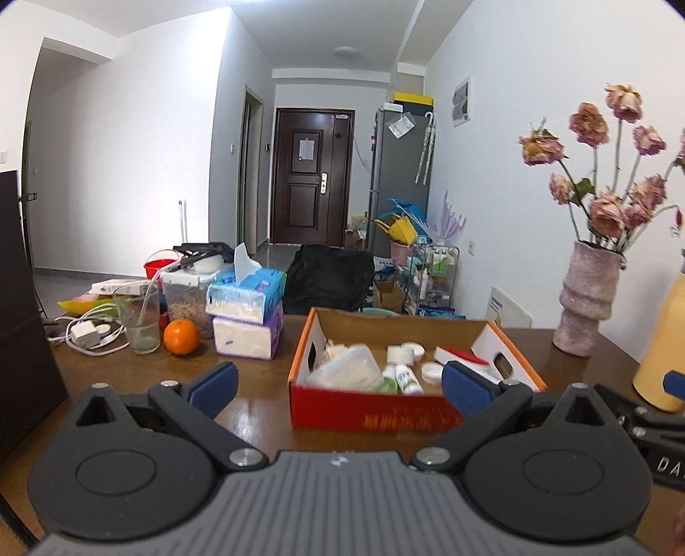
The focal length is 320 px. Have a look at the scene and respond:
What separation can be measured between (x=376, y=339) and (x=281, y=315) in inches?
7.26

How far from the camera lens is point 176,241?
2620 mm

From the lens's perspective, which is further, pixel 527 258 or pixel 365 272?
pixel 365 272

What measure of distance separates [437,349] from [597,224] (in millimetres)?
352

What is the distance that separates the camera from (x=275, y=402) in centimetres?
41.0

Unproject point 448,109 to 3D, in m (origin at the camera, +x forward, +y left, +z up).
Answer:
(2.305, -0.911, 1.486)

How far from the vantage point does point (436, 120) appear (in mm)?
2684

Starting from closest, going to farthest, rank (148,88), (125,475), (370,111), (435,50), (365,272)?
(125,475) < (365,272) < (148,88) < (435,50) < (370,111)

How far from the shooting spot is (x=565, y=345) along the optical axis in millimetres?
571

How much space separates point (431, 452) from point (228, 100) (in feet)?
10.75

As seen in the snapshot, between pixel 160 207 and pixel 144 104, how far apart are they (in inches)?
40.91

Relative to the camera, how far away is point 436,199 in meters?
2.71

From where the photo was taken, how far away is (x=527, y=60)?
1042 millimetres

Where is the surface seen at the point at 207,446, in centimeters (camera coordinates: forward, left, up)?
(6.1, 3.0, -3.6)

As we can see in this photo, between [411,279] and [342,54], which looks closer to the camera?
[411,279]

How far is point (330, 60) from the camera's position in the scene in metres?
3.49

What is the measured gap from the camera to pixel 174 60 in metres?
2.09

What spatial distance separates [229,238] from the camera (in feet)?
10.69

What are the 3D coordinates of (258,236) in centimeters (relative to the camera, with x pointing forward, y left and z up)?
(413.9, 110.0, 64.4)

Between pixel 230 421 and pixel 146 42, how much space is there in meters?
3.50

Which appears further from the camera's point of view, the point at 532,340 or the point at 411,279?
the point at 411,279

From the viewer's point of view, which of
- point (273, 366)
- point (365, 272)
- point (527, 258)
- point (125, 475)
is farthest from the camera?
point (365, 272)

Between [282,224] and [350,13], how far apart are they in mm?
3193
